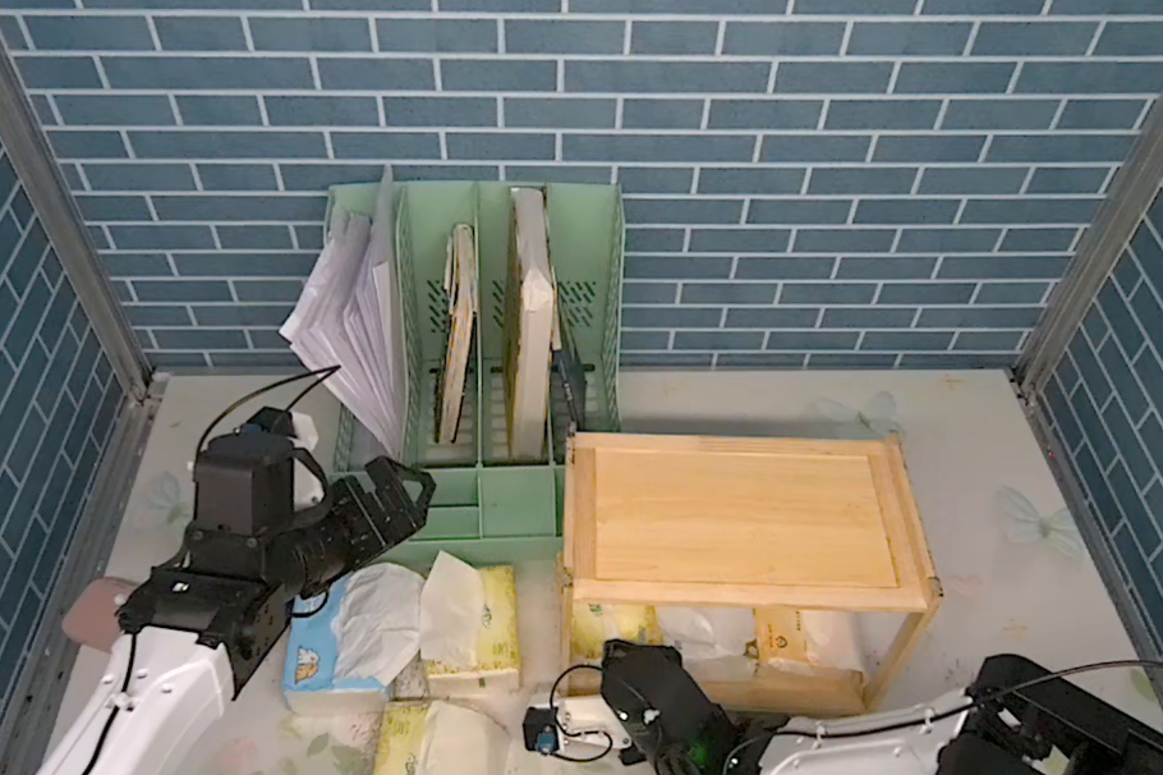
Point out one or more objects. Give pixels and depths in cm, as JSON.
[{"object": "brown edged book", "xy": [463, 319], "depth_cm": 101.1}, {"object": "white paper stack", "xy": [345, 319], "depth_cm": 92.3}]
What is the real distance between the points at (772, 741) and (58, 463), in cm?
86.4
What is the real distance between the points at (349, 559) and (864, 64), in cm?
70.7
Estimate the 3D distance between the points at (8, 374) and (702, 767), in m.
0.810
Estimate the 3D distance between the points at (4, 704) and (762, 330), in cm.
98.0
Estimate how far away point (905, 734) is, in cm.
55.9
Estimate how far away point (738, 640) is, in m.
0.911
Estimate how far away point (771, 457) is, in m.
0.878
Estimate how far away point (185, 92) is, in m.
0.975
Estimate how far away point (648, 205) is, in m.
1.071
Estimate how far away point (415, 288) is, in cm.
114.9
